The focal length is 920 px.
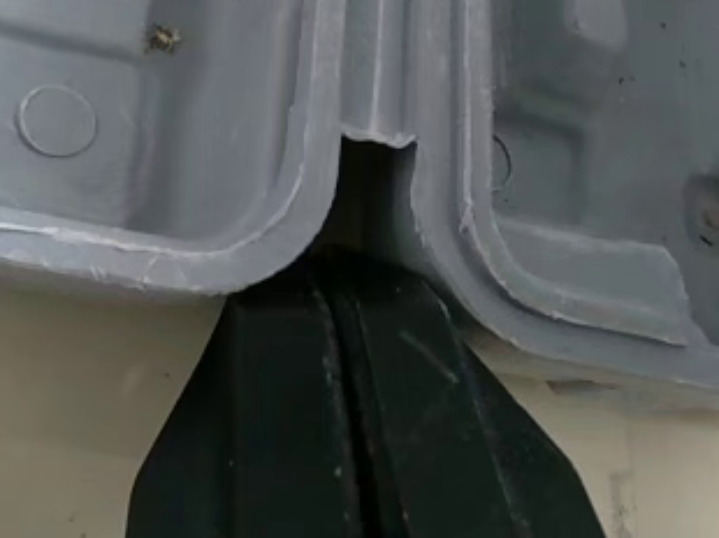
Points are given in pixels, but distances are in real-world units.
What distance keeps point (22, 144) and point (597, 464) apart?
74 mm

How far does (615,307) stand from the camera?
0.295 feet

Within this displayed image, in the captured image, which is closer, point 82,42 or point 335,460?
point 335,460

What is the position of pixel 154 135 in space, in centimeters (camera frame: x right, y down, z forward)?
(-2.1, -1.4, 9.1)

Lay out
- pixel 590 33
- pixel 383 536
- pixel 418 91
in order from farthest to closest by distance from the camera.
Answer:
pixel 590 33, pixel 418 91, pixel 383 536

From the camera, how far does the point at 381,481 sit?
0.210 ft

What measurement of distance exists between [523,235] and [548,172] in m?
0.03

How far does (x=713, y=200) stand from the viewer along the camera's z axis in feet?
0.39

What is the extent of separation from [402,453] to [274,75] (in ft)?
0.12

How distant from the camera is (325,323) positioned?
0.264 feet

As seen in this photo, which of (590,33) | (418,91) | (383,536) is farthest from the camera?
(590,33)

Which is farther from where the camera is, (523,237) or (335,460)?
(523,237)

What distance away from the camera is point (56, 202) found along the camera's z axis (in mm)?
86

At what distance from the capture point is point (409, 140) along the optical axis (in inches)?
3.34

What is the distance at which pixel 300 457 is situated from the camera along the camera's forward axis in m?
0.07

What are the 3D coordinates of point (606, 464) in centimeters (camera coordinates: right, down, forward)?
(2.8, 2.2, 11.3)

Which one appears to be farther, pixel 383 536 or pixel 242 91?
pixel 242 91

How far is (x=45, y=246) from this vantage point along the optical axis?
0.239ft

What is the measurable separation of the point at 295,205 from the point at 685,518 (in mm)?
67

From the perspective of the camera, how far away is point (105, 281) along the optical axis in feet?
0.24

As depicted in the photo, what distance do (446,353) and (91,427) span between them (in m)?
0.04

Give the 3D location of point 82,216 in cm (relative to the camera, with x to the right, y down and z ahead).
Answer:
(-2.7, -0.5, 8.7)
